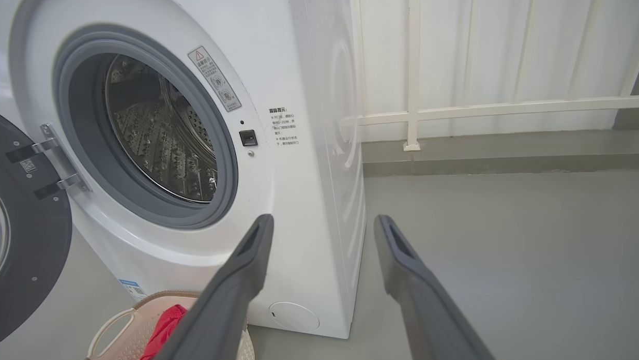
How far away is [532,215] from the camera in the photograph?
2.495 ft

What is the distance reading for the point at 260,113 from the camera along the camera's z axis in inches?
11.78

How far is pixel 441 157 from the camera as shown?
40.10 inches

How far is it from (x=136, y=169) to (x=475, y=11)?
1.120 m

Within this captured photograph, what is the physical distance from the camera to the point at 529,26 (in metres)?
0.825

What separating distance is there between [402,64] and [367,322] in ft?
2.912

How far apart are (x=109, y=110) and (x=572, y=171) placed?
140.1cm

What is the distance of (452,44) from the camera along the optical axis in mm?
923

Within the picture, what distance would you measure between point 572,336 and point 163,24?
2.730 feet

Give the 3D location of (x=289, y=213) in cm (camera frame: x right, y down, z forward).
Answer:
(-4.3, 4.8, 36.4)

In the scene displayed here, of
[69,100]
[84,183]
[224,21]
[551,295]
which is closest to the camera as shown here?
[224,21]

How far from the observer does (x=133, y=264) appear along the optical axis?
0.544 metres

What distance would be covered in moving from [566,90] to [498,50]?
0.949ft

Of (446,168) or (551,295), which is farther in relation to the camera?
(446,168)

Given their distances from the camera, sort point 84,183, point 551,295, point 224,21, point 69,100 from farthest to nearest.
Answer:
point 551,295 > point 84,183 > point 69,100 > point 224,21

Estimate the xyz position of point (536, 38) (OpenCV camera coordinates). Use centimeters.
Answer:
(74.1, -48.4, 84.4)

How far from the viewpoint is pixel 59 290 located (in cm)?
77.8

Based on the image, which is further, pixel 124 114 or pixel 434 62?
pixel 434 62

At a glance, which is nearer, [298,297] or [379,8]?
[298,297]

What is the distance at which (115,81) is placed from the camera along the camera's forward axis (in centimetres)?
45.3

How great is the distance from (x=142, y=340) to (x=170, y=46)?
575 mm

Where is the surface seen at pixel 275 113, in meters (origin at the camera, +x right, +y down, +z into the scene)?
(-0.051, -0.078, 0.295)

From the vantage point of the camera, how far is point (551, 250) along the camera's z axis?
0.637 meters
